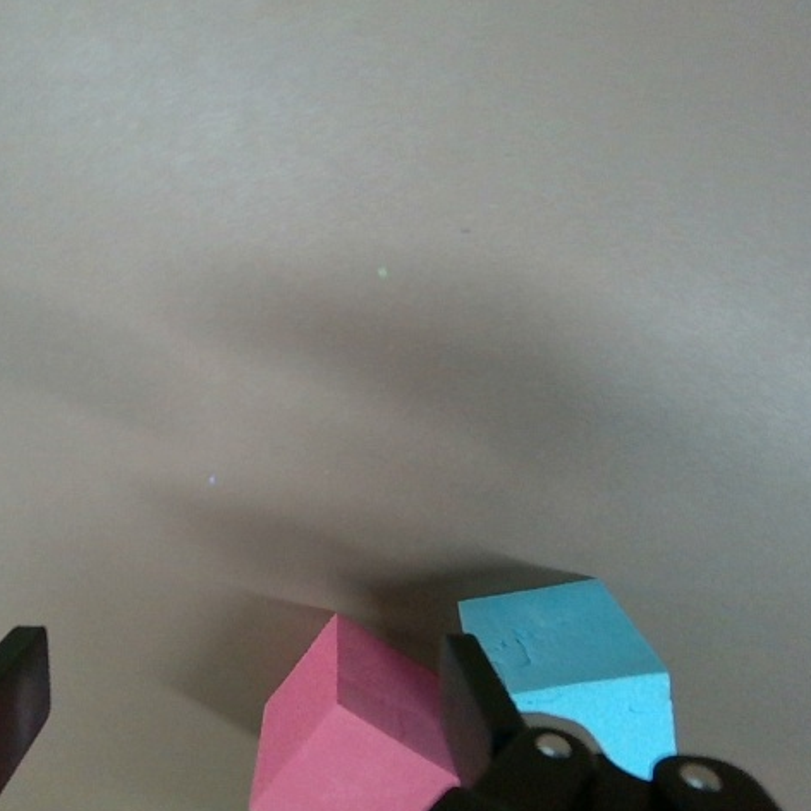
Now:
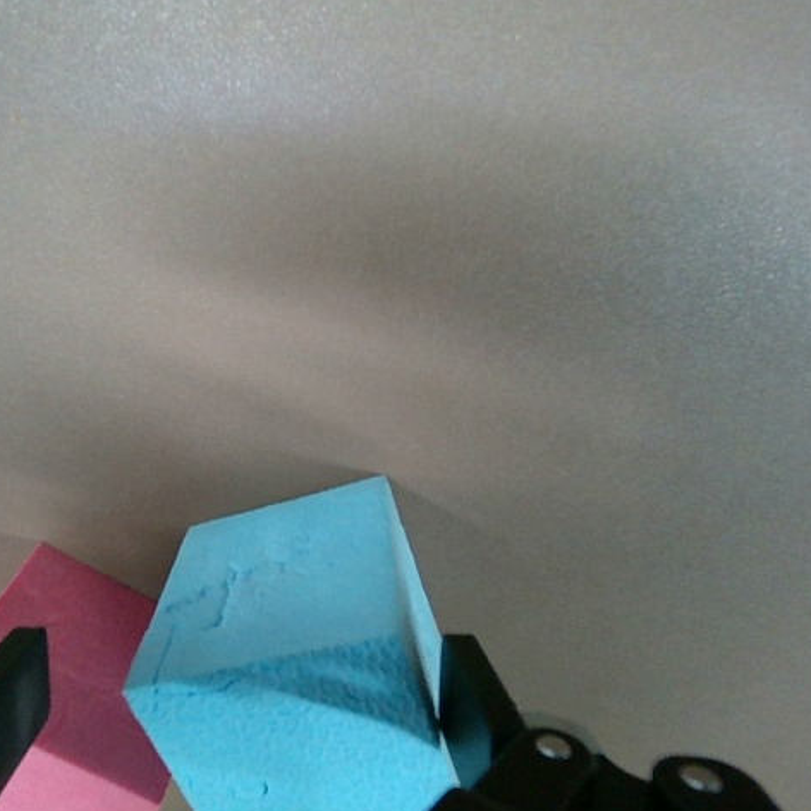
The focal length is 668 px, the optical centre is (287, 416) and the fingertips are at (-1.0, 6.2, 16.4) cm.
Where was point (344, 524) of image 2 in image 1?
[587, 607]
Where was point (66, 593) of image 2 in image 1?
[364, 649]
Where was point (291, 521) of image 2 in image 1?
[542, 603]
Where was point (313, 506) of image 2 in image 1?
[554, 594]
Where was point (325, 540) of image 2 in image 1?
[578, 616]
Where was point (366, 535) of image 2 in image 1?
[608, 614]
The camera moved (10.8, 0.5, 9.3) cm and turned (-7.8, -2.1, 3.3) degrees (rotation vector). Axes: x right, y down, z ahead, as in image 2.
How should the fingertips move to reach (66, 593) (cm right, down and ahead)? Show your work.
In image 1: (364, 649)
Lens distortion: small
Corrected for the turn = (364, 649) rotated by (7.8, 2.1, -3.3) degrees = (396, 547)
Disparity in x = 396 - 66 = 330 px
Pixels from centre = 396 - 287 = 109 px
Depth = (focal length · move right - pixels from centre · move ahead) / disparity = (668 · 10.8 - 109 · 9.3) / 330 = (7214.4 - 1013.7) / 330 = 6200.7 / 330 = 18.8 cm
Right of the camera = (x - centre x) · depth / focal length = (66 - 287) · 18.8 / 668 = -6.2 cm
Down from the camera = (y - centre y) · depth / focal length = (593 - 416) · 18.8 / 668 = 5.0 cm
Offset = (right, down, depth) - fingertips = (-6.2, 5.0, 18.8) - (-1.0, 6.2, 16.4) = (-5.2, -1.2, 2.4) cm
Between the fingers? no
